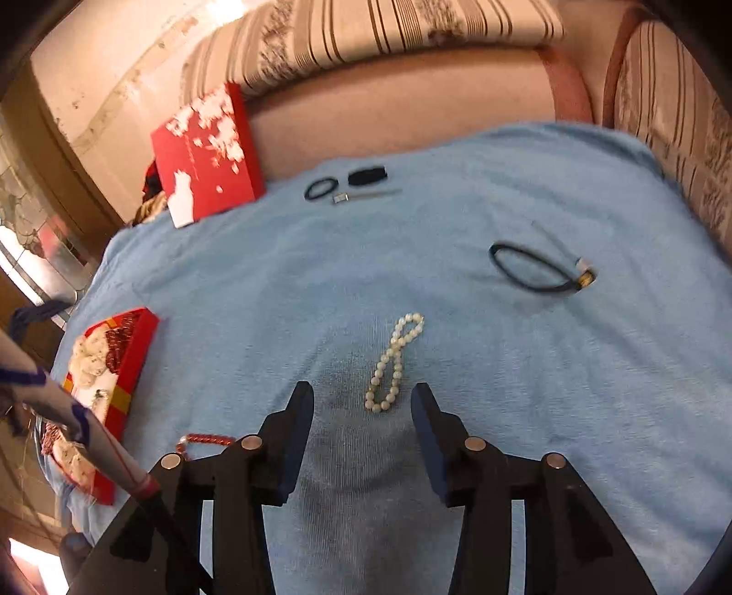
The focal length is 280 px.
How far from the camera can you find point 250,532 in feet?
0.147

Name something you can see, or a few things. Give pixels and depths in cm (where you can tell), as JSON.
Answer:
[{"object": "thin black hair tie", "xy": [535, 270]}, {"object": "red bead bracelet", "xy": [206, 440]}, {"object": "pale bead bracelet", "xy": [394, 362]}, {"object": "soft blue towel", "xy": [320, 284], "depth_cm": 24.8}]

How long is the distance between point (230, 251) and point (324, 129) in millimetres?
279

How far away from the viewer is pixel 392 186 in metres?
0.319

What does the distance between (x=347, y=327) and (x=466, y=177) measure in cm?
23.0

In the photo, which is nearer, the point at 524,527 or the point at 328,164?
the point at 524,527

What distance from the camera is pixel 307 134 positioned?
0.427 m

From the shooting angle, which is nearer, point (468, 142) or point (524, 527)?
point (524, 527)

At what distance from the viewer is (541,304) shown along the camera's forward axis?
171mm

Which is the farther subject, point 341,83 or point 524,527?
point 341,83

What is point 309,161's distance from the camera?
46.4 cm

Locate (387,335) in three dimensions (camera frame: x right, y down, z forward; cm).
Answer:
(1.8, 1.4, 20.2)

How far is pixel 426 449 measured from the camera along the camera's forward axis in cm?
8.9

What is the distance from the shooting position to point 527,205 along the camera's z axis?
0.752ft

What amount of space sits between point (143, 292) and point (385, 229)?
0.403 metres

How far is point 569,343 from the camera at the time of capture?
5.84 inches

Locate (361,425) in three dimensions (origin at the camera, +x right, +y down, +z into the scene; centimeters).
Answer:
(0.0, 6.9, 16.9)

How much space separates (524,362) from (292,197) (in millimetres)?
374
